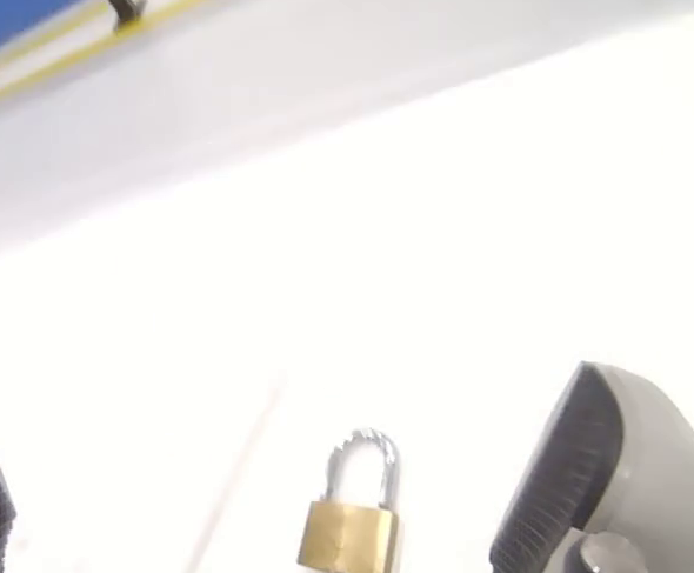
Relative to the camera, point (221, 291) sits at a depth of 40 cm.
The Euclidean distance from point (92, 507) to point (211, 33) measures 202 cm.
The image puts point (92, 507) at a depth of 33 cm.
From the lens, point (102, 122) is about 204 cm away.
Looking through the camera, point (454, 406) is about 29 cm away.
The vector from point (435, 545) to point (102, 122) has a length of 213 cm.
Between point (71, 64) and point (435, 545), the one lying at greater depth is point (71, 64).
